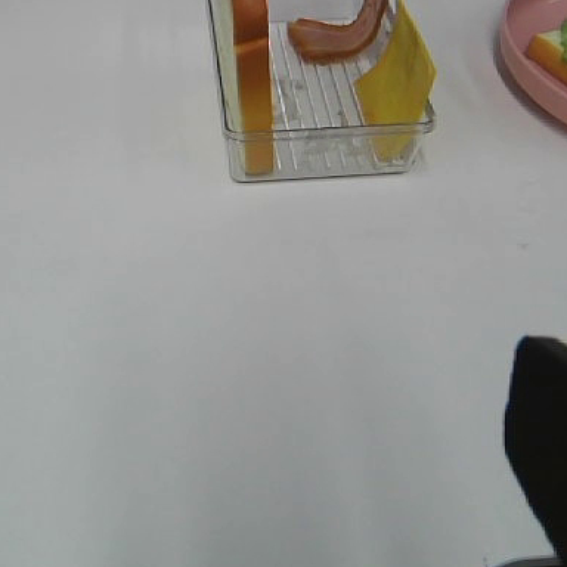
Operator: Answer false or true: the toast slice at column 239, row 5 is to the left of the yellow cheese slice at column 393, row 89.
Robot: true
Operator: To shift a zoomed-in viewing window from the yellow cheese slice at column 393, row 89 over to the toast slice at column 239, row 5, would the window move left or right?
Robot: left
